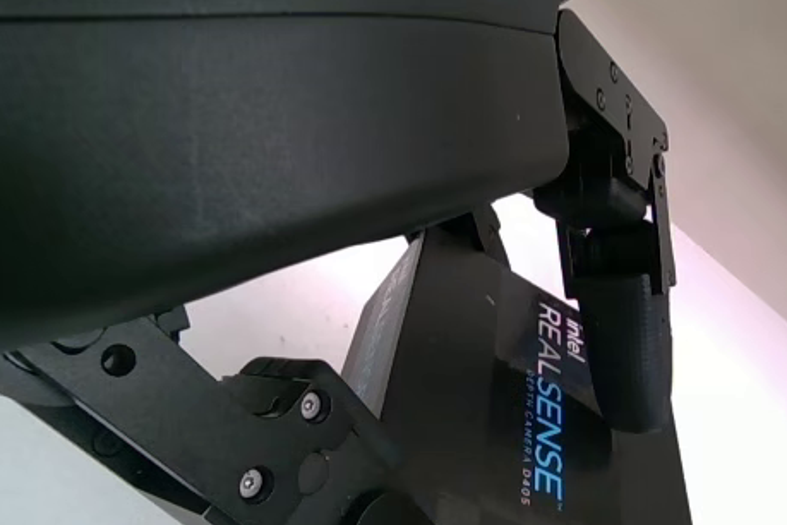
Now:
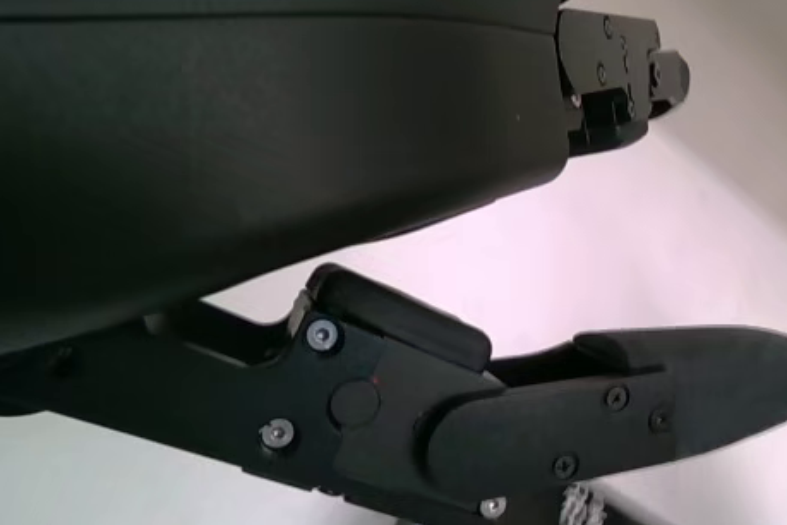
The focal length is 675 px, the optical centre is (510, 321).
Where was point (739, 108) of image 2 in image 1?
[657, 73]
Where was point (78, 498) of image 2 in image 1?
[67, 498]
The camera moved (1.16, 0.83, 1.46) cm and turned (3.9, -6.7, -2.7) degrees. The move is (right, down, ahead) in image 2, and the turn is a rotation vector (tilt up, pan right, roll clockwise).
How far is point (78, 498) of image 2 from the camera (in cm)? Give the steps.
In image 1: (67, 498)
Lens distortion: small
Corrected for the turn = (67, 498) rotated by (-3.9, 6.7, 2.7) degrees = (157, 516)
Shift in x = 157 - 78 = 79 px
Pixels from centre = 157 - 510 = -353 px
Depth = (focal length * move right - pixels from centre * move ahead) / shift = (675 * 1.16 - (-353) * 1.46) / 79 = (783 - (-515.38)) / 79 = 1298.38 / 79 = 16.4 cm
